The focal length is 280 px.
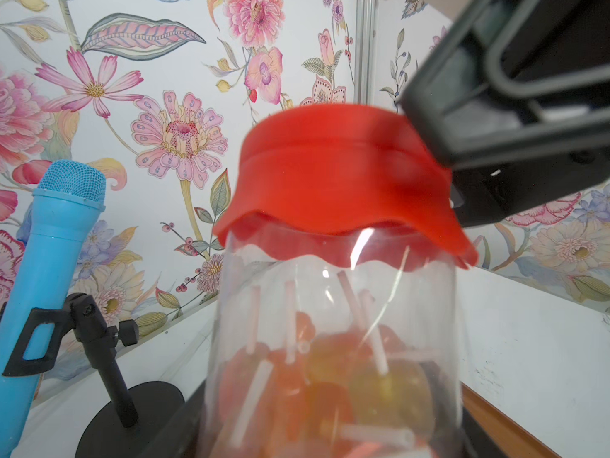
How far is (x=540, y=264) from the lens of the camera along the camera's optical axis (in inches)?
22.75

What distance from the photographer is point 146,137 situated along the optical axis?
436mm

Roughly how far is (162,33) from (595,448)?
745mm

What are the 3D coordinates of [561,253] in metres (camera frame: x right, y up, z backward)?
(0.533, -0.047, -0.545)

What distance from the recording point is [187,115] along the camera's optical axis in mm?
467

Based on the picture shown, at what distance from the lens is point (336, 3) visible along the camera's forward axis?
62.5cm

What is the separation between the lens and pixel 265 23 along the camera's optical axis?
0.52 meters

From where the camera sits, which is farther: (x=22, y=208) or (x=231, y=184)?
(x=231, y=184)

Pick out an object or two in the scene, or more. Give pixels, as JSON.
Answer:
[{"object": "clear jar", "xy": [333, 322]}]

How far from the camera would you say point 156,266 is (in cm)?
49.8

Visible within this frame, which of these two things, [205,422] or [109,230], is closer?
[205,422]

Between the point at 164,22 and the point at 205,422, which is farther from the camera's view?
the point at 164,22

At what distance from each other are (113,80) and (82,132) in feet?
0.25

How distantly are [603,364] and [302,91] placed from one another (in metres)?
0.69

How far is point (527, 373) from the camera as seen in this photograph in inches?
15.17

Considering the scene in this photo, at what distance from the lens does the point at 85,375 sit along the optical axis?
0.44m

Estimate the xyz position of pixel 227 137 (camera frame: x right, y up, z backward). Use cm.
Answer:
(-14.3, 16.1, -52.6)

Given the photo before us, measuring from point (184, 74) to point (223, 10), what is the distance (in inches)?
4.91
